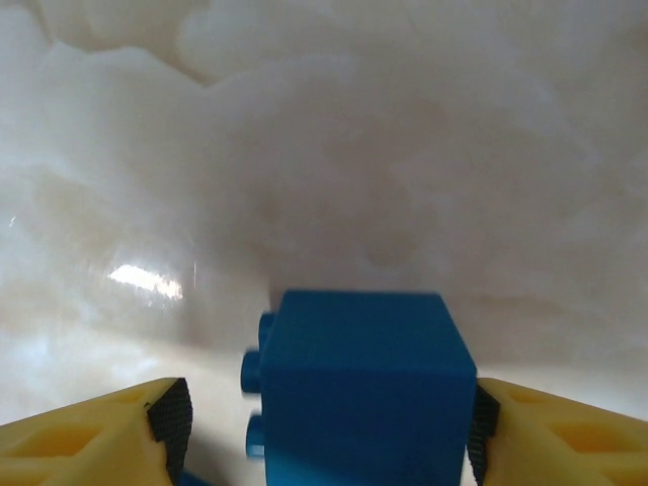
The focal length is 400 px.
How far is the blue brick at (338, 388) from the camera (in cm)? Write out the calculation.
Actual size ≈ 4.3 cm
Edge pixels: (243, 388), (475, 388)
Size in the image = 475 − 243 = 232 px
Depth = focal length × actual size / size in the image = 400 × 4.3 / 232 = 7.4 cm
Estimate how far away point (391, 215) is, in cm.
9.3
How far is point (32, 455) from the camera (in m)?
0.06
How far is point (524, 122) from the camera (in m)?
0.09
